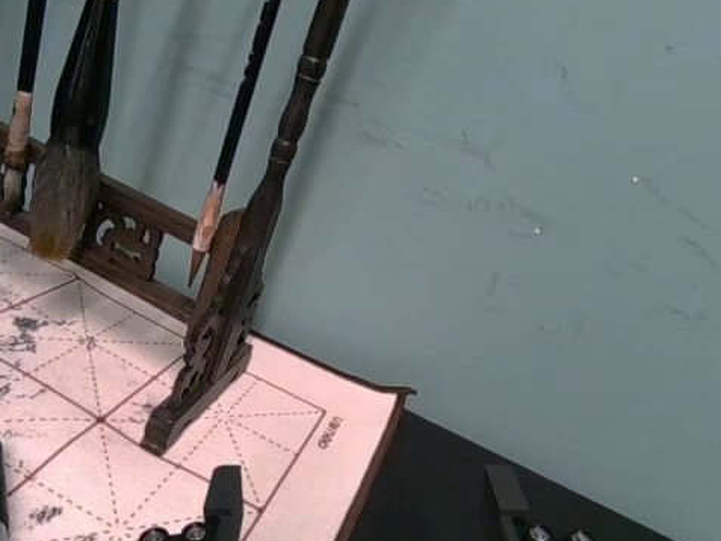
Is the dark wooden brush rack near (235, 290) nearer the camera than the gridded paper mat near (295, 432), or is it the reverse? Answer in a sentence. It's the dark wooden brush rack.
How far back from the lens is the black table near (460, 446)? Answer in a sentence. The black table near (460, 446) sits about 40.2 cm away.
How far back from the lens is the thick brush near (80, 100)? Answer in a sentence. I'd say 28.7 cm.
Depth to the spot at pixel (511, 30), please. Answer in a sentence. It's about 35.8 cm away.
How much depth separates the spot at pixel (646, 540) from the spot at pixel (11, 73)? Answer in a sentence. The spot at pixel (11, 73) is 5.8 cm farther back.
Judging by depth only, is the teal wall near (581, 160) nearer to the viewer than the spot at pixel (130, 198)? No.
